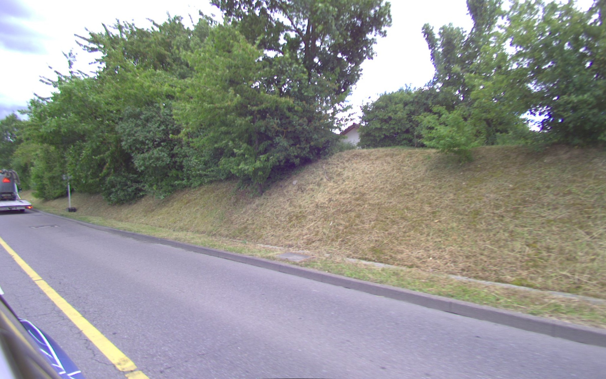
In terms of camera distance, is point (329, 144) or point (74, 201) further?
point (74, 201)

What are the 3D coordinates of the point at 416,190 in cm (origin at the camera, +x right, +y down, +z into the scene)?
(293, 6, 782)

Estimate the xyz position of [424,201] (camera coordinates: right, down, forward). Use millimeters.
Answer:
(2914, 298, 7305)

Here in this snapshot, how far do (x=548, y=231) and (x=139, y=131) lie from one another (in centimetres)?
1485

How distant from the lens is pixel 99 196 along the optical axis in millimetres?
21359

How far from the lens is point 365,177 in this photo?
926 centimetres

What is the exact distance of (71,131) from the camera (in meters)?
15.2

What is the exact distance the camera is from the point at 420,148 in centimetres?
1021

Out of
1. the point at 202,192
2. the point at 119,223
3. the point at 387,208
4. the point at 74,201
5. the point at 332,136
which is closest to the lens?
the point at 387,208

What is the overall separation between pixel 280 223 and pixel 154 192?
8380mm

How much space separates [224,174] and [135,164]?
6.45 m

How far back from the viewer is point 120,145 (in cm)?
1578

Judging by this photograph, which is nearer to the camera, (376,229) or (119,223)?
(376,229)

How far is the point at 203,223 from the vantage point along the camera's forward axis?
427 inches

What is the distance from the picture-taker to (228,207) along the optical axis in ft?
36.5

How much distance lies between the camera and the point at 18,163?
38.0 metres

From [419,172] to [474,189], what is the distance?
5.46 feet

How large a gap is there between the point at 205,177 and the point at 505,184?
441 inches

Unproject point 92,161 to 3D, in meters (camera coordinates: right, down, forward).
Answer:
(-10.29, -1.32, 15.75)

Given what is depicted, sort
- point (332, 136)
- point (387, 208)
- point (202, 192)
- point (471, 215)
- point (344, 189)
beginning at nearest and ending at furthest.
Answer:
point (471, 215) < point (387, 208) < point (344, 189) < point (332, 136) < point (202, 192)

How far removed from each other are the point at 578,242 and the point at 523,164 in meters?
2.79

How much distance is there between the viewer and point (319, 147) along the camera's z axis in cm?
1120

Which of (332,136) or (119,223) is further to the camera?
(119,223)
